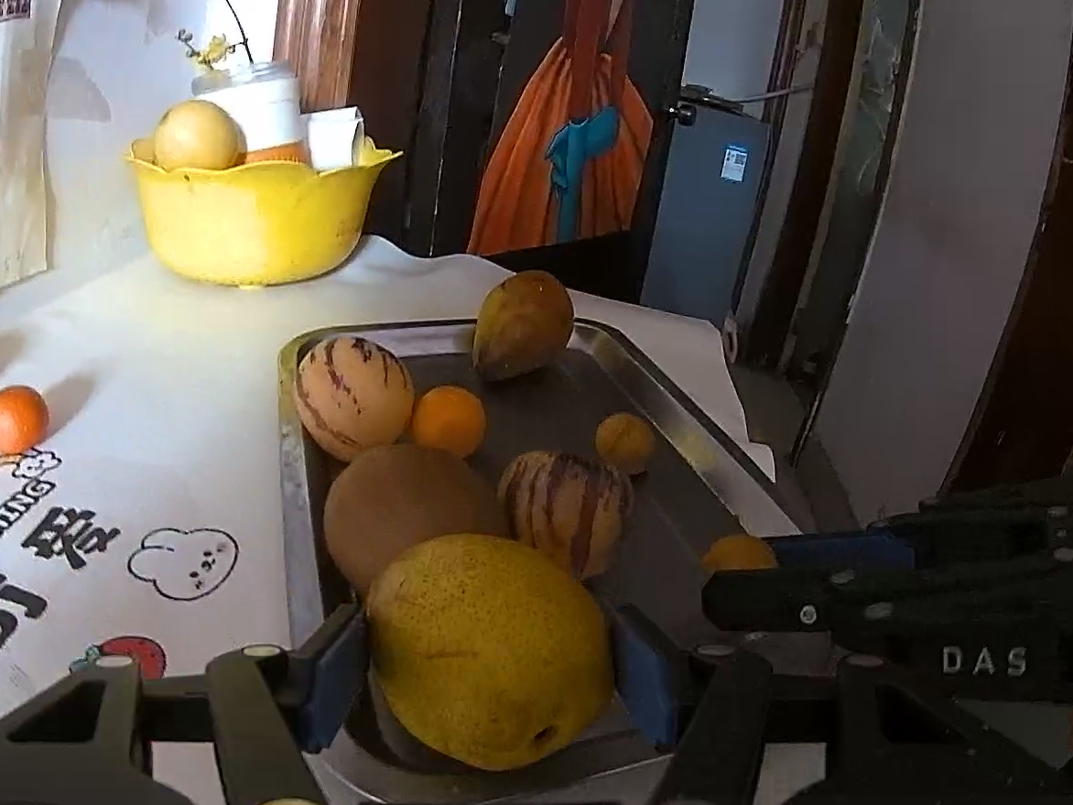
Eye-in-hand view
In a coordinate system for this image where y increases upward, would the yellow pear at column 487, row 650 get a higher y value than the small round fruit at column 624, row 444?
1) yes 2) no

2

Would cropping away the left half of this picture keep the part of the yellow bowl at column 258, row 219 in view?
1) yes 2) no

2

